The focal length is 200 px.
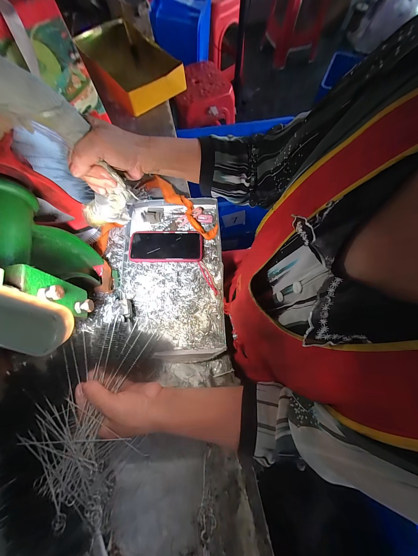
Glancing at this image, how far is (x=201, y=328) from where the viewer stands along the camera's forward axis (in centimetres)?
42.1

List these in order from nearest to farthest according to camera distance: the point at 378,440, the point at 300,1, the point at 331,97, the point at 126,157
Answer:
1. the point at 378,440
2. the point at 331,97
3. the point at 126,157
4. the point at 300,1

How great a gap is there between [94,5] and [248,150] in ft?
3.366

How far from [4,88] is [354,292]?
13.36 inches

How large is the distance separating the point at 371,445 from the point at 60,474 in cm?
32.3

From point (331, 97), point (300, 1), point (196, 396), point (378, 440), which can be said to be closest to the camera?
point (378, 440)

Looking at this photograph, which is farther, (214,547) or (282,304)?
(214,547)

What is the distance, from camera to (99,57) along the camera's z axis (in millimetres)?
730

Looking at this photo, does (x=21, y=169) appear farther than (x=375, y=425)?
Yes

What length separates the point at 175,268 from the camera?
45.7cm

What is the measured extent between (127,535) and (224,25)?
2.329 metres

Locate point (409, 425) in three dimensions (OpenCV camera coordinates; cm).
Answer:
(13.5, 9.9, 13.7)

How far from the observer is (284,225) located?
248 mm

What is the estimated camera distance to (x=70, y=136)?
223mm

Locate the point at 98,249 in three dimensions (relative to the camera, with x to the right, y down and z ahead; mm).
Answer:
(-255, -67, 473)

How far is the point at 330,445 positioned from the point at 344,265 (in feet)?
0.606

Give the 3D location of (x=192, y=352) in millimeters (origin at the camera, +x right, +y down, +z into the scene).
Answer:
(-32, 145, 399)

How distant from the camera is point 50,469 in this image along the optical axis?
242 mm

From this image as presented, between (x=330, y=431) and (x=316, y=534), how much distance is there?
72.6 centimetres

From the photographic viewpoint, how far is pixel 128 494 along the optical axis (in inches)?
13.32

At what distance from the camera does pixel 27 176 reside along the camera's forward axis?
0.865 ft

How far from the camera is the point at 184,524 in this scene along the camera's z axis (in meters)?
0.324

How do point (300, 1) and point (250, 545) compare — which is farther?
point (300, 1)
